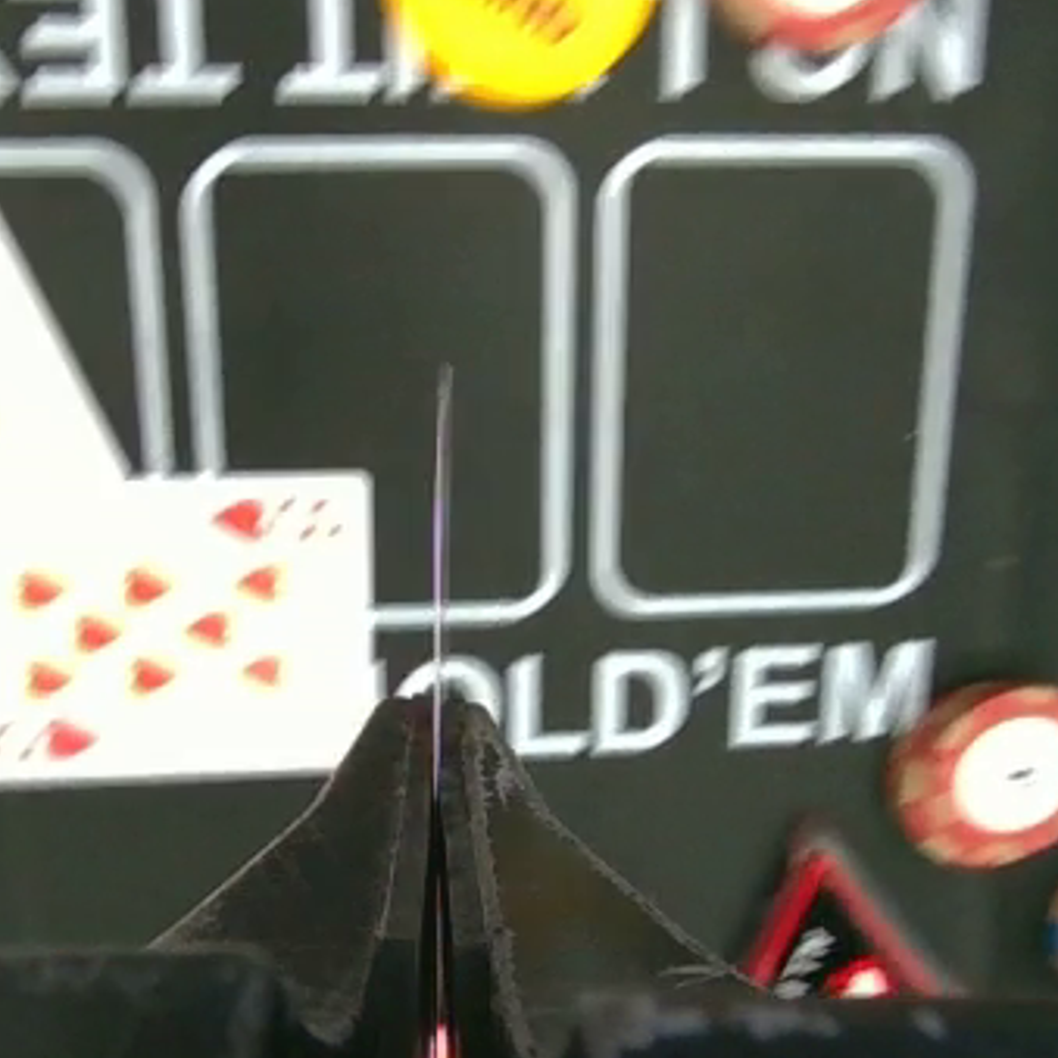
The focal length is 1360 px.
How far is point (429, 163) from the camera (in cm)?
25.4
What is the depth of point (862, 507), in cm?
28.2
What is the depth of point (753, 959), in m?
0.308
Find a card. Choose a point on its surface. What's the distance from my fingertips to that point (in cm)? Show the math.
Where the fingertips would meet: at (431, 808), depth ≈ 14.8 cm
Card: at (145, 625), depth ≈ 27.4 cm
Forward = object depth − fingertip depth = 27.4 − 14.8 = 12.6 cm
Right of the fingertips ≈ -6.0 cm
Down from the fingertips ≈ -1.4 cm
Total distance = √(forward² + right² + down²) = √(12.6² + (-6.0)² + (-1.4)²) = 14.0 cm
